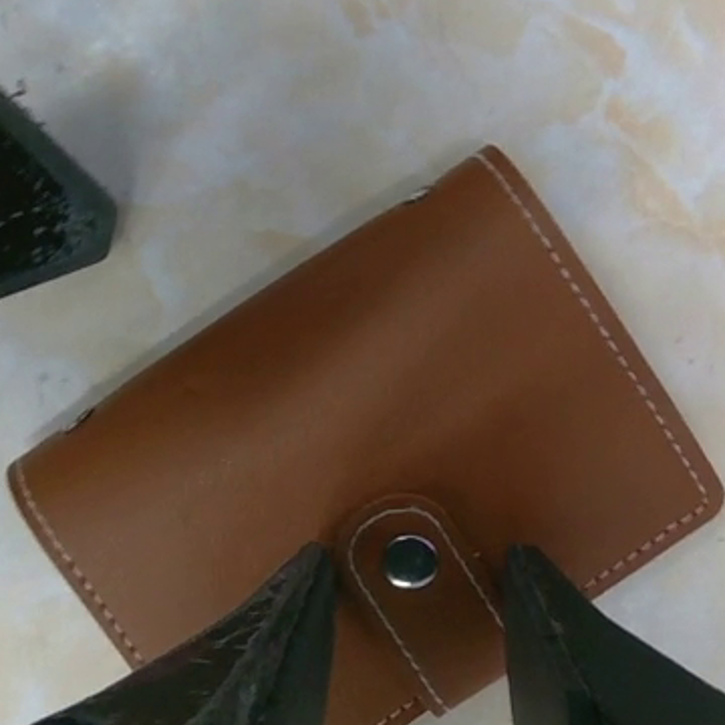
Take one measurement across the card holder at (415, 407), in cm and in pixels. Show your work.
True size ≈ 10.7 cm
Opposite edges: (125, 657), (617, 322)
Size in pixels = √((617 - 125)² + (657 - 322)²) = 595 px
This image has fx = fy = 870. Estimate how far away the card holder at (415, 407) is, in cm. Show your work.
Depth = focal length × true size / size in pixels = 870 × 10.7 / 595 = 15.6 cm
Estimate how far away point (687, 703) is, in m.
0.08
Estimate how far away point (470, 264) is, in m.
0.15
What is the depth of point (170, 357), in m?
0.15
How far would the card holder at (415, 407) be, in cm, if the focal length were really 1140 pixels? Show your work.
Depth = focal length × true size / size in pixels = 1140 × 10.7 / 595 = 20.5 cm
